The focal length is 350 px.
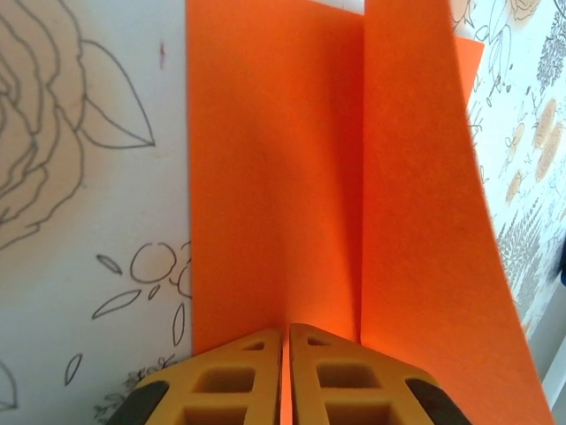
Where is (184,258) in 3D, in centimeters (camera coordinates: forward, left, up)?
(6.6, 1.8, -0.9)

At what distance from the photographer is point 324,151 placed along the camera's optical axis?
0.254 feet

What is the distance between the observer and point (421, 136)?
0.073 metres

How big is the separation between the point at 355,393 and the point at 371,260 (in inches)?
1.69

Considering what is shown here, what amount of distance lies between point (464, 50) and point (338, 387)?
4.08 inches

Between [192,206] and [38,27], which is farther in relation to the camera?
[192,206]

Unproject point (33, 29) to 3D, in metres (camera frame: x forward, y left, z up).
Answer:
(0.041, 0.029, 0.022)

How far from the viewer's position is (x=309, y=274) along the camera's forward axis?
0.089m

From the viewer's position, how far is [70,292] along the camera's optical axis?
0.054 meters

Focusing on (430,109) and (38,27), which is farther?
(430,109)

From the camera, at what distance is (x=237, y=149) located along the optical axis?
0.063 meters

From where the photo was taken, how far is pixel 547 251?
14.56 inches

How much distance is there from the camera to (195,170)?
2.39 inches

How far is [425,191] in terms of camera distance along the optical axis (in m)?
0.075

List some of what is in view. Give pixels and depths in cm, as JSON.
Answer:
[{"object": "paper", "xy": [264, 177], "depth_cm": 7.0}]

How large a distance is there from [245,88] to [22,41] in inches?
1.23

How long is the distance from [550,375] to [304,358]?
76.4 centimetres
